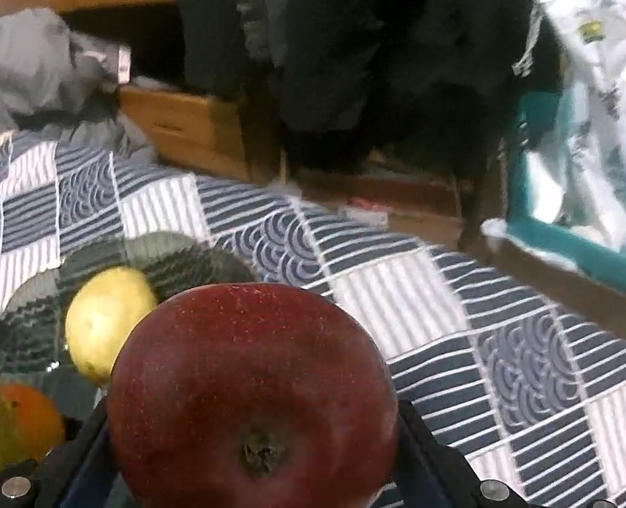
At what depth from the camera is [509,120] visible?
0.480 meters

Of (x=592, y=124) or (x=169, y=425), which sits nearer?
(x=169, y=425)

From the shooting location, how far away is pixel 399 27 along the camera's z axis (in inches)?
18.07

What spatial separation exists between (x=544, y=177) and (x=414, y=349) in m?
0.331

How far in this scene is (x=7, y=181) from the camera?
37.4 cm

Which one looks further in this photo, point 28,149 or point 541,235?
point 28,149

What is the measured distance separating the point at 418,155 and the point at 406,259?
1.488 feet

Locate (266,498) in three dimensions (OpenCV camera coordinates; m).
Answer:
(-0.008, 0.046, 0.070)

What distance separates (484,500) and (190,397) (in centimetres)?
6.1

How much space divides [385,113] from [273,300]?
0.553m

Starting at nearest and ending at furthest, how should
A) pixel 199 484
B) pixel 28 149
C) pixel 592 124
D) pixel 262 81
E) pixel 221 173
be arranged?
pixel 199 484
pixel 592 124
pixel 28 149
pixel 262 81
pixel 221 173

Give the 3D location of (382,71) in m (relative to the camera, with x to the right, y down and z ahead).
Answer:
(0.096, -0.240, 0.511)

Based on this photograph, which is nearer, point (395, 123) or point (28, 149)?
point (28, 149)

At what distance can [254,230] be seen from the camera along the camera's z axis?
1.064 feet

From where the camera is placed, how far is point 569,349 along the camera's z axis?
0.251 meters

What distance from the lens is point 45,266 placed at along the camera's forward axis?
0.331 m

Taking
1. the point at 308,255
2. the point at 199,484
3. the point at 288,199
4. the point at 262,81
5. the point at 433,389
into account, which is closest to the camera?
the point at 199,484

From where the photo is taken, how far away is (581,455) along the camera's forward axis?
216 millimetres

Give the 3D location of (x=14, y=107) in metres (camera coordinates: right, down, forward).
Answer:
(-0.536, -0.293, 0.601)

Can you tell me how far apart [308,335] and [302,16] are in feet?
1.391

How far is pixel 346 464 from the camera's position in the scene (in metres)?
0.076

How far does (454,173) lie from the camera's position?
2.231 feet

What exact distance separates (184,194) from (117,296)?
0.131m
